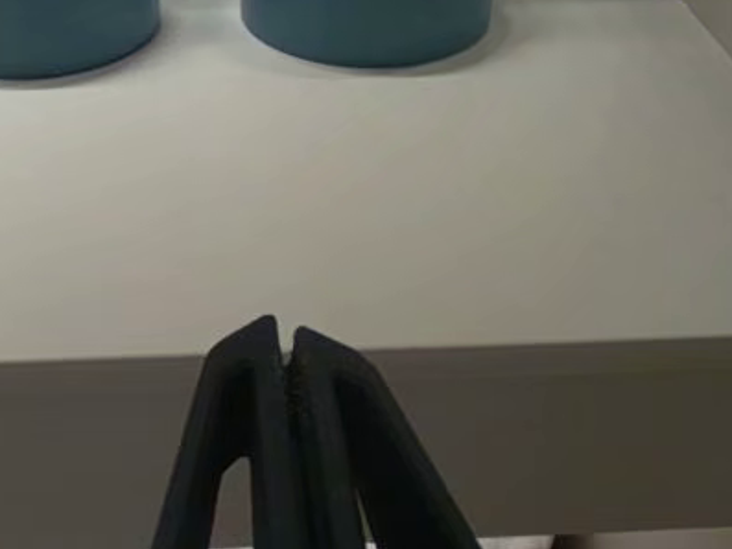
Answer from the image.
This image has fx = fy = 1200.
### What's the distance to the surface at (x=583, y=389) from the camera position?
419 millimetres.

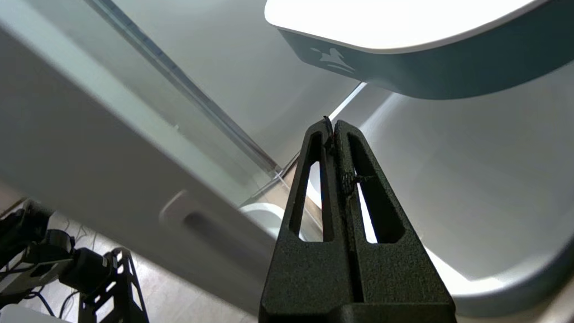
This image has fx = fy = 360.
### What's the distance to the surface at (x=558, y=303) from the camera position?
291 millimetres.

